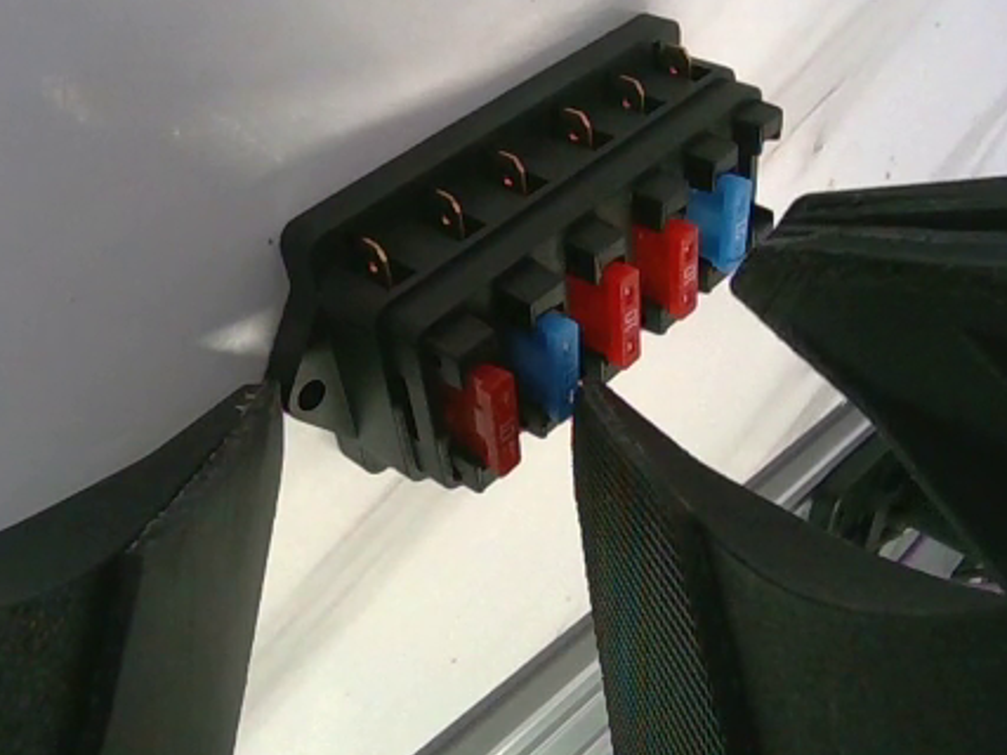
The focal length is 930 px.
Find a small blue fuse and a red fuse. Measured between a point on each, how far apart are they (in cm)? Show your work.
Small blue fuse: at (720, 211), depth ~ 16.3 cm
Red fuse: at (604, 310), depth ~ 14.9 cm
Offset across the image ~ 2.9 cm
Depth offset = 16.3 - 14.9 = 1.4 cm
Total distance = sqrt(offset across the image**2 + depth offset**2) = sqrt(2.9**2 + 1.4**2) = 3.2 cm
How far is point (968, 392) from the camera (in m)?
0.118
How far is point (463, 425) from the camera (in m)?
0.139
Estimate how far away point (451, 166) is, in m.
0.151
